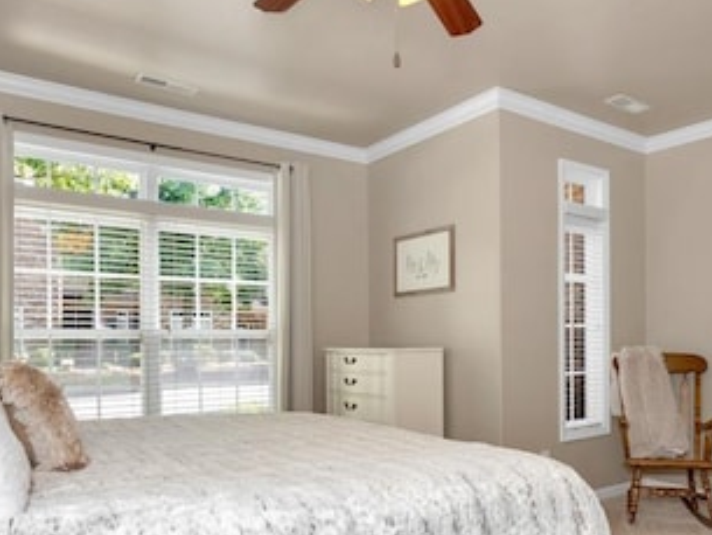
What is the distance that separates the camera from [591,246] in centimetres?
459

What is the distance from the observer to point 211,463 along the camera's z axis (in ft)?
6.27

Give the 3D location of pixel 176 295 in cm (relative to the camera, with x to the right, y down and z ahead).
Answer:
(-114, 21, 452)

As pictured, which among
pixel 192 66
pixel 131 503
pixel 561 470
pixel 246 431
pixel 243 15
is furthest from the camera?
pixel 192 66

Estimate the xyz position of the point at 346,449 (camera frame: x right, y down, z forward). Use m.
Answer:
(-0.02, 0.59, 2.10)

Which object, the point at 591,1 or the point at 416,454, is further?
the point at 591,1

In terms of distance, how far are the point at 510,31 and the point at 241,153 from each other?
2198mm

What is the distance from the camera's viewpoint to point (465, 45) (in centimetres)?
350

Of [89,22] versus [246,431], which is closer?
[246,431]

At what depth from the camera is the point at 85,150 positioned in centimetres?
435

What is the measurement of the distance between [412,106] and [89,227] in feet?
7.02

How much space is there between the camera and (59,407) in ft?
6.52

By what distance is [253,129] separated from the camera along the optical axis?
16.0 ft

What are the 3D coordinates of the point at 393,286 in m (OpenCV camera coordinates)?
(0.31, 0.16, 4.96)

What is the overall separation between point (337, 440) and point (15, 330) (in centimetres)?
253

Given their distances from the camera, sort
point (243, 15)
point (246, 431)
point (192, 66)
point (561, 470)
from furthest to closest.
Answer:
1. point (192, 66)
2. point (243, 15)
3. point (246, 431)
4. point (561, 470)

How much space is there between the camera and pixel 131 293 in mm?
4386

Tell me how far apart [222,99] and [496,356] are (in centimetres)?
233

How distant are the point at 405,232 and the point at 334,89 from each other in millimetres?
1175

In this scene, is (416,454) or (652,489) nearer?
(416,454)

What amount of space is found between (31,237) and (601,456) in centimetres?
389

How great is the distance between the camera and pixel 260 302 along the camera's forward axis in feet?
15.7

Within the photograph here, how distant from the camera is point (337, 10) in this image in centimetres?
321
